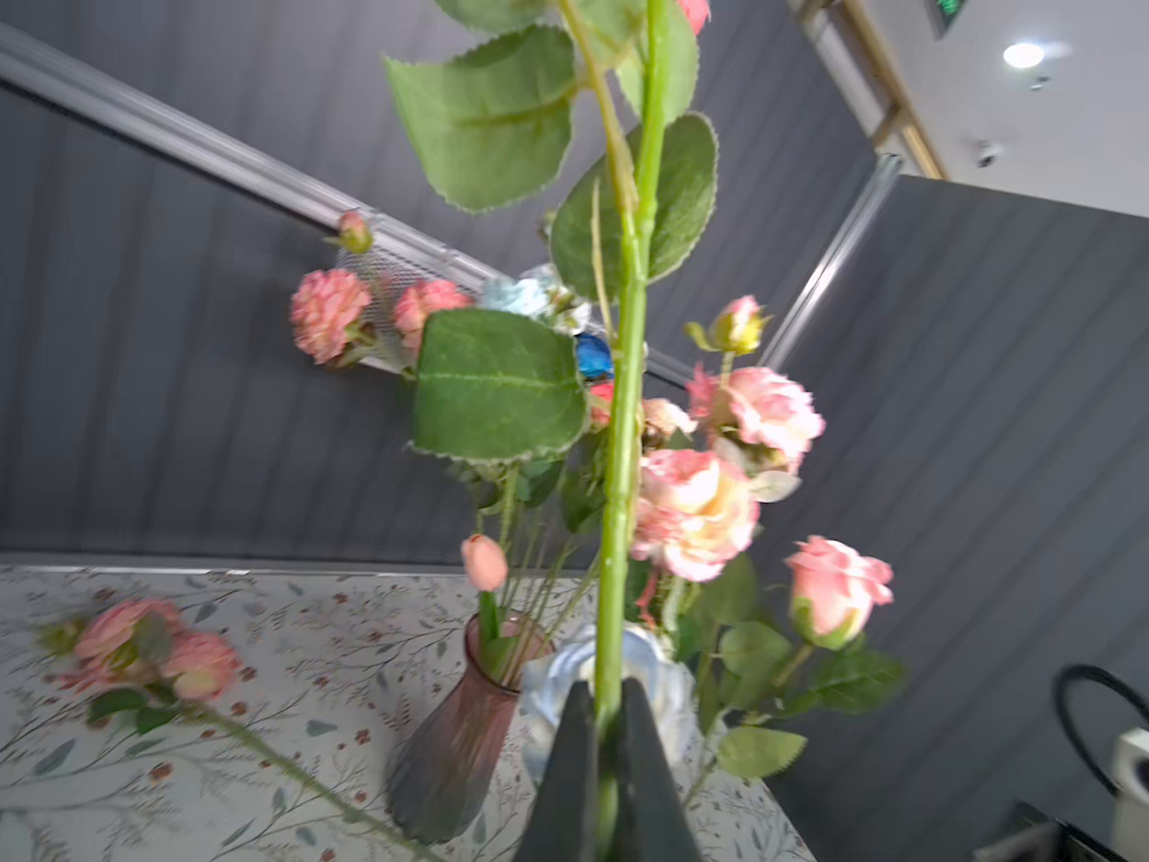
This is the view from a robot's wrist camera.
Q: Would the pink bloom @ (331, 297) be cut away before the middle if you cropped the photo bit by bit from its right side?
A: no
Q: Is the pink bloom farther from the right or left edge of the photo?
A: right
